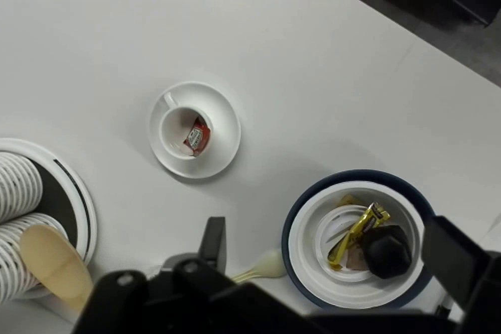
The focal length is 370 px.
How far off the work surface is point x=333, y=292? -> 0.048 metres.
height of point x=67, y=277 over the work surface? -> 0.127 metres.
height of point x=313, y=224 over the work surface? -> 0.032 metres.
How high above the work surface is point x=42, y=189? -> 0.029 metres.
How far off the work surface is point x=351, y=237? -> 0.042 metres.
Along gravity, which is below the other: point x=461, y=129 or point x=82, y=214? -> Point x=461, y=129.
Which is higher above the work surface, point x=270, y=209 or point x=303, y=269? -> Point x=303, y=269.
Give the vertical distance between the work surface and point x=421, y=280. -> 0.054 metres.
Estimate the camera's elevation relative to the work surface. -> 0.471 metres.
